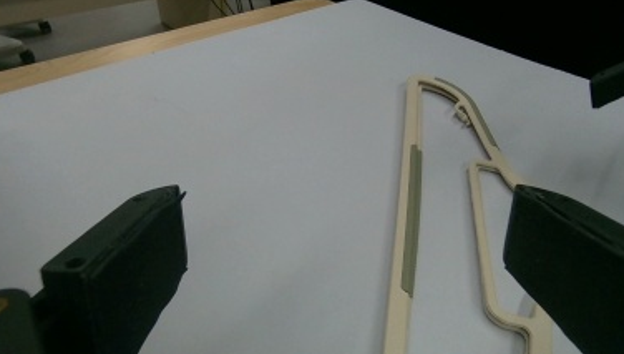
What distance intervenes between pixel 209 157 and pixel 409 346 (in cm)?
20.4

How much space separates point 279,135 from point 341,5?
1.253ft

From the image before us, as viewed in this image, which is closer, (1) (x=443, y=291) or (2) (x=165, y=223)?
(2) (x=165, y=223)

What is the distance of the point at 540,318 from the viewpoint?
0.21m

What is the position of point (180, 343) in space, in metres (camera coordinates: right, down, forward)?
(-0.070, 0.088, 0.188)

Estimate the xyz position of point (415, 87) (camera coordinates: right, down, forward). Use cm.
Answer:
(11.4, -9.9, 40.0)

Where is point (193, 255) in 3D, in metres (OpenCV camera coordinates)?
(-0.076, 0.050, 0.229)

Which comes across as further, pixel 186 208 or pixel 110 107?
pixel 110 107

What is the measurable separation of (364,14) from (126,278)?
1.974 ft

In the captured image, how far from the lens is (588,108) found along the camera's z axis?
0.41m

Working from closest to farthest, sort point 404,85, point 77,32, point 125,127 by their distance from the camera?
1. point 125,127
2. point 404,85
3. point 77,32

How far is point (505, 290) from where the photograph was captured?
0.23 meters

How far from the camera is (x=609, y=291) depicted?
6.6cm

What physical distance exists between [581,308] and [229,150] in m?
0.27

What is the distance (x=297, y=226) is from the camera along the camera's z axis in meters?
0.25

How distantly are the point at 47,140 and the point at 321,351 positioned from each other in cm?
28.0

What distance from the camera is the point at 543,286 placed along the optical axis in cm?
8.2

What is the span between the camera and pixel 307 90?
0.39m

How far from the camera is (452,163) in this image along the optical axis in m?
0.32

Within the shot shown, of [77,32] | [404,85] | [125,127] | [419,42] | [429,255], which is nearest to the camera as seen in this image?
[429,255]

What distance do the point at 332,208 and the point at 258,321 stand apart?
100 millimetres

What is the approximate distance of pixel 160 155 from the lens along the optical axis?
0.30 meters
